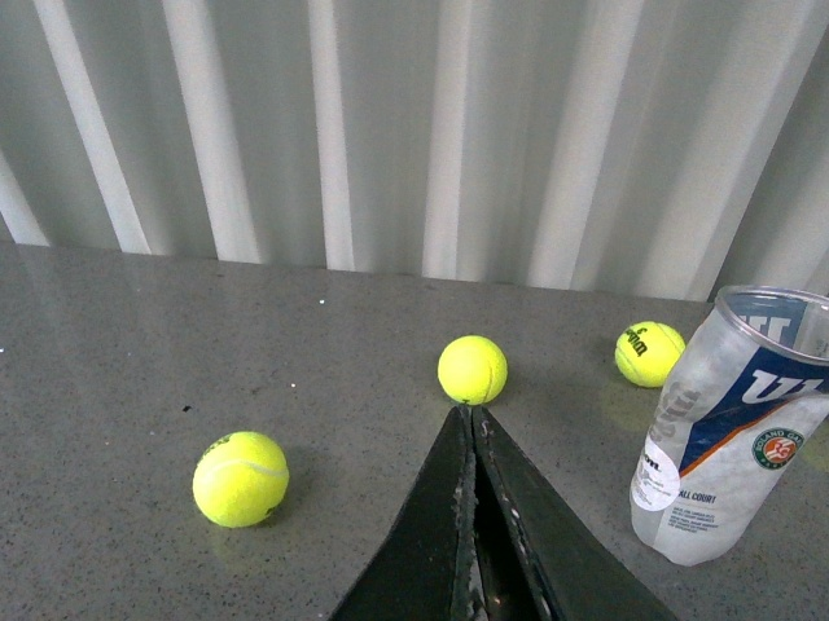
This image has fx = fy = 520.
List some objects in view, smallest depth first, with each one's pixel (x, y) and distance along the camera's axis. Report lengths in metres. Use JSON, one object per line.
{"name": "clear plastic tennis ball can", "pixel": [749, 387], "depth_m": 0.287}
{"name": "yellow tennis ball", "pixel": [241, 479], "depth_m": 0.357}
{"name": "yellow tennis ball", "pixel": [472, 370], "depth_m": 0.479}
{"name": "yellow tennis ball", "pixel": [647, 352], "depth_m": 0.521}

